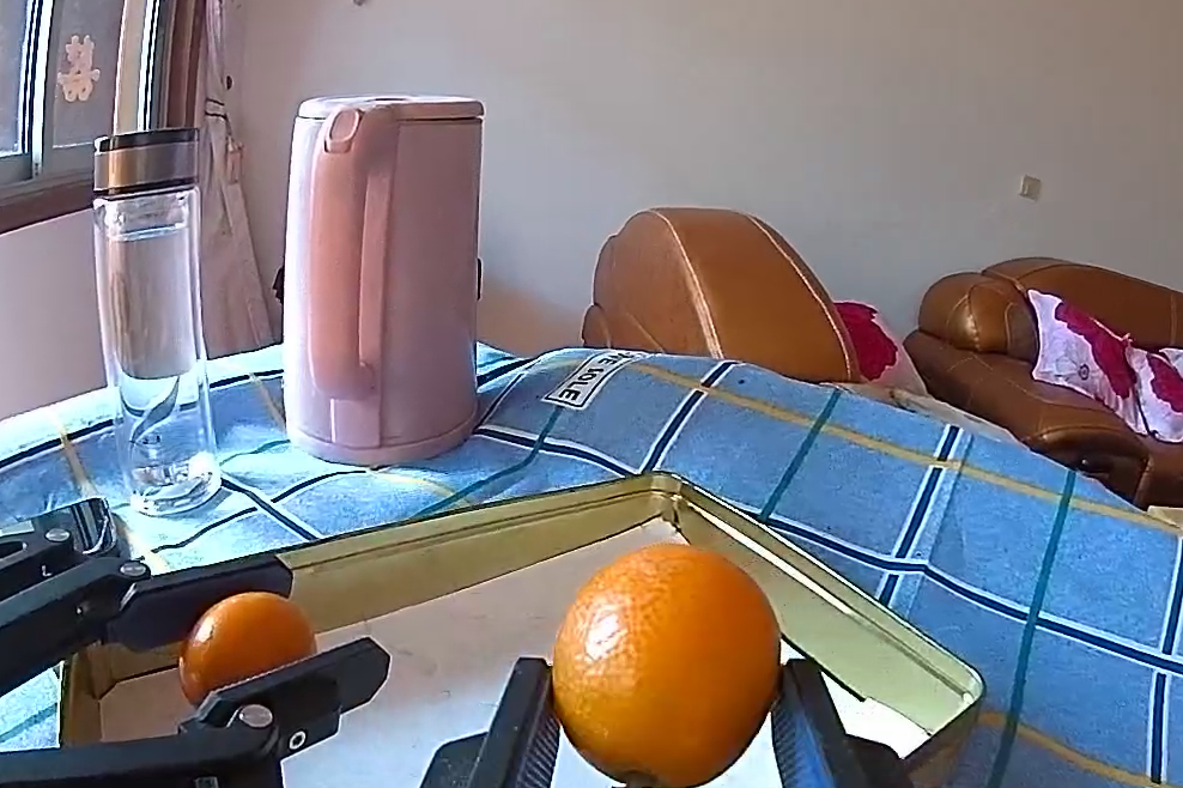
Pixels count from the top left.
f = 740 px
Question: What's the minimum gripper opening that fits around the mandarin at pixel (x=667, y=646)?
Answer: 37 mm

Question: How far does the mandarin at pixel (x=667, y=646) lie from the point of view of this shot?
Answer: 103 mm

